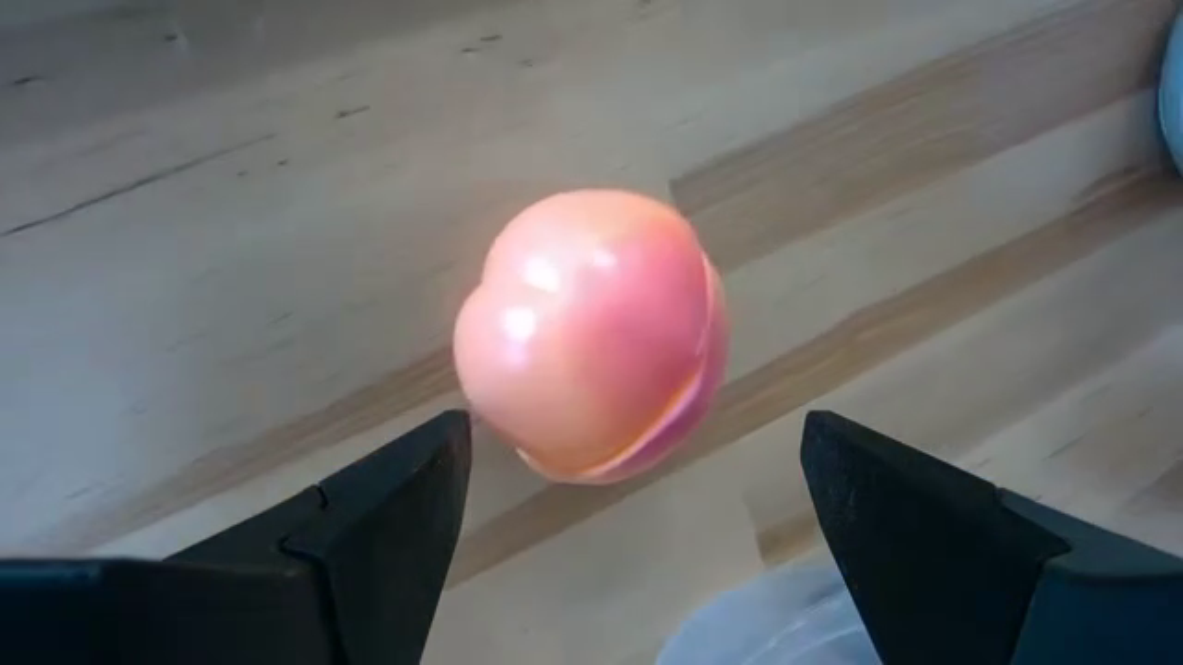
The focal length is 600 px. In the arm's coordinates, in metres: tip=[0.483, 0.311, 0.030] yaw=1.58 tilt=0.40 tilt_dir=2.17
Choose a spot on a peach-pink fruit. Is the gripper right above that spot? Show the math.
Peach-pink fruit: at (592, 333)
Where the gripper would land: (589, 400)
Offset right in the image ~ -0.013 m
Offset up in the image ~ 0.021 m
Image right, in the arm's axes = (cos(yaw), sin(yaw)) = (cos(1.58), sin(1.58)) = (-0.009, 1.000)
Image up, in the arm's axes = (-sin(yaw), cos(yaw)) = (-1.000, -0.009)
Move = offset right * image right + offset up * image up = -0.013 * (-0.009, 1.000) + 0.021 * (-1.000, -0.009) = (-0.021, -0.013) m
Target = tip + move = (0.483, 0.311) + (-0.021, -0.013) = (0.462, 0.298) m
Length of the move = sqrt((-0.021)**2 + (-0.013)**2) = 0.025 m
Lined up (within 0.02 m)? 0.025 >= 0.02, so no
